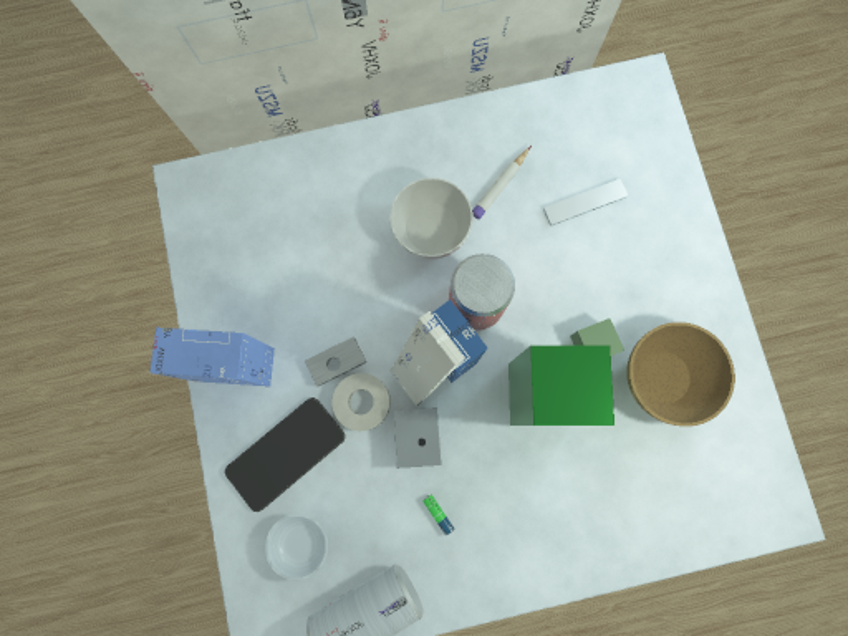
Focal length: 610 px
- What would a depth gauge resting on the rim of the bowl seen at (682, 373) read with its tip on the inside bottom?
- 5.8 centimeters
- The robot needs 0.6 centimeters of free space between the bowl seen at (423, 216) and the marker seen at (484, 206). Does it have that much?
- yep
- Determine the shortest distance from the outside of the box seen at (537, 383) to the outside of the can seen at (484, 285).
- 5.2 centimeters
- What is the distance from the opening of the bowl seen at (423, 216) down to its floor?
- 4.3 centimeters
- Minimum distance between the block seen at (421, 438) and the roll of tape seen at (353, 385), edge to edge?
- 0.8 centimeters
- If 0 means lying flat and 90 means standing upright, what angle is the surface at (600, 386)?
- 0 deg
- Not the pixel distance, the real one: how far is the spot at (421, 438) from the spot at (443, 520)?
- 10.5 centimeters
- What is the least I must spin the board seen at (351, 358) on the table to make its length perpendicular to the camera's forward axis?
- 27 deg
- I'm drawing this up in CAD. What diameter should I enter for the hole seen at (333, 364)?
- 1.8 centimeters
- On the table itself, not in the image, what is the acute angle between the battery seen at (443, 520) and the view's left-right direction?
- 55 deg
